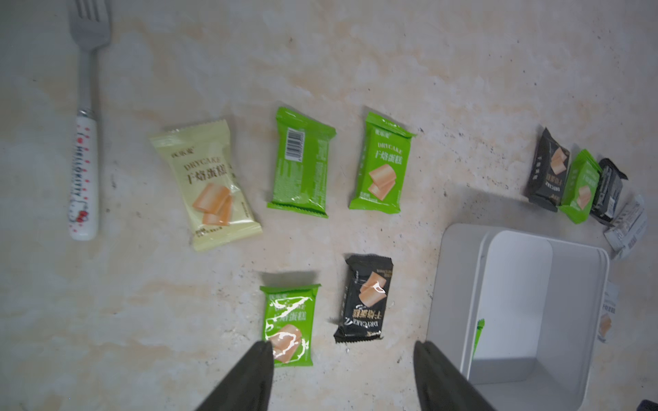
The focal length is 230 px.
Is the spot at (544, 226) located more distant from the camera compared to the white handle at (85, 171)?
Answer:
yes
